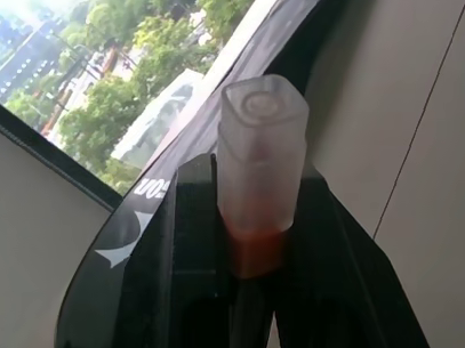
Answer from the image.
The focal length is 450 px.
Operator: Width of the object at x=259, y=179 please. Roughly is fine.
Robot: 12 millimetres
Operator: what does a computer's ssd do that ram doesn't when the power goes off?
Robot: it keeps its data
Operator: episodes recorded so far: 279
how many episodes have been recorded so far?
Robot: 279 episodes
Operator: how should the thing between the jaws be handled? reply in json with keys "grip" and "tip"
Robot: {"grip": "gentle but firm", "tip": "hold it by the lower part and don't squeeze the cloudy top too hard"}
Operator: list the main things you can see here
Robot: gripper, small capped-looking object, window, trees, dark strip, pale surfaces
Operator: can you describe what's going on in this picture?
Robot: a black gripper is holding a small object with a cloudy, see-through top and an orange-red lower part. behind it there's a dark strip with white markings and some plain pale surfaces. through a window at the upper left you can see green trees and a bright outdoor area.
